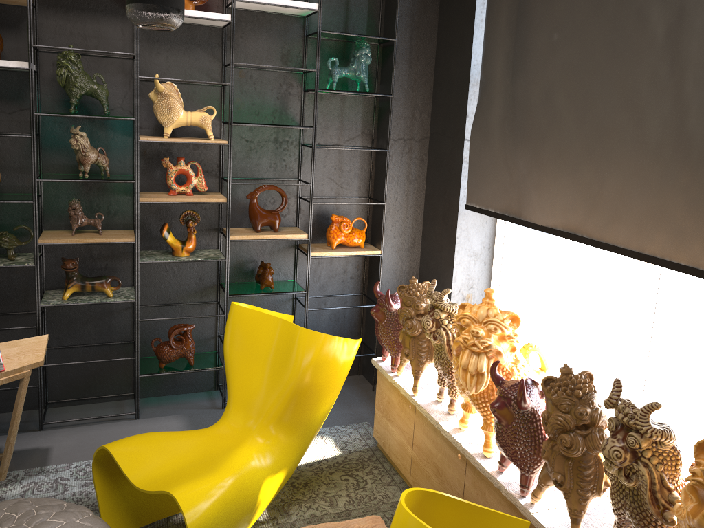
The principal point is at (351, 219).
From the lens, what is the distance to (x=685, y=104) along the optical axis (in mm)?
2206

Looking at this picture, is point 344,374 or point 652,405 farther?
point 344,374

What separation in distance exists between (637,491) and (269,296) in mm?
2677

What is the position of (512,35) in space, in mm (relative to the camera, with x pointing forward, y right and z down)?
(3191, 842, -968)

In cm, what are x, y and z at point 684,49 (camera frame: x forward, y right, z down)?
(221, 121, -62)

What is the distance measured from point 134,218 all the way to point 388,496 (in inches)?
82.1

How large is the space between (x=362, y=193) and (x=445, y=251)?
2.29 feet

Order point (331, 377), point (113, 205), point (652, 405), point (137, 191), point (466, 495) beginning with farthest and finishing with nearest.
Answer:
point (113, 205) > point (137, 191) > point (331, 377) > point (466, 495) > point (652, 405)

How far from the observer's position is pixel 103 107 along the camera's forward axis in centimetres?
323

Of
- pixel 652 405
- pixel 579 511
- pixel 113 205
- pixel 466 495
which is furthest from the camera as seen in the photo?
pixel 113 205

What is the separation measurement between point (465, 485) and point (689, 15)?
78.3 inches

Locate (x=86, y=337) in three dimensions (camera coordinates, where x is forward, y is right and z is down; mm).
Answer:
(3609, -1577, 696)

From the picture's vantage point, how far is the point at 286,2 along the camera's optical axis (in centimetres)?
344

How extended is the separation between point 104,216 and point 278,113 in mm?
1202

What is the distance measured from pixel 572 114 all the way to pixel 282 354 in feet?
5.52

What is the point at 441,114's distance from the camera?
384cm

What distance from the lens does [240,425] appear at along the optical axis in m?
2.72

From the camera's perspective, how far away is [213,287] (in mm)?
3836

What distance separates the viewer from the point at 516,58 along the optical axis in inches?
122

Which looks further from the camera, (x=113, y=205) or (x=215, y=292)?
(x=215, y=292)

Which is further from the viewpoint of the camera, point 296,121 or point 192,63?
point 296,121

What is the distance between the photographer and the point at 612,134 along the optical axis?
252 centimetres

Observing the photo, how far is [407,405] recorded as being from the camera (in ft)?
9.70
